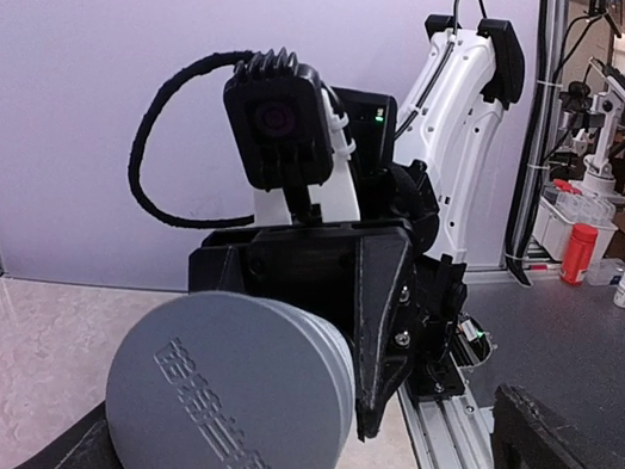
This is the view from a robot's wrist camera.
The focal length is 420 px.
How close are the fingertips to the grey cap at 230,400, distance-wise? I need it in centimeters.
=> The fingertips are 3.1 cm from the grey cap at 230,400.
